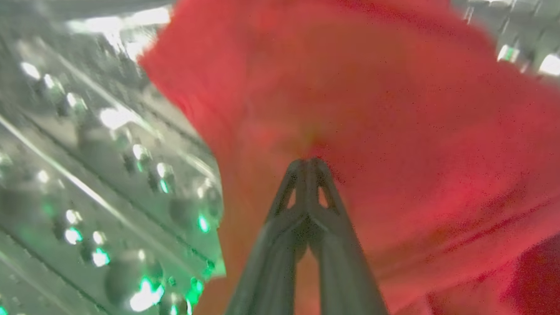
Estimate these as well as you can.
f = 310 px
From the viewpoint of this photo, the drum seen at <40, 195> is 157 millimetres away.
The distance from the camera to the point at <138, 169> is 170 millimetres.
From the viewpoint of this photo, the point at <88, 271> is 151 millimetres away.
Measured point to point, the drum seen at <40, 195> and the point at <50, 183> are 7 millimetres apart.
The z-distance from the camera to the point at <63, 100> is 172 millimetres.
The point at <59, 205> lies at a distance from the point at <204, 238> of about 70 millimetres.
Relative to the camera, the point at <51, 108> sits at a depth of 170 millimetres.
The z-distance from the camera to the point at <50, 183> is 160 millimetres.
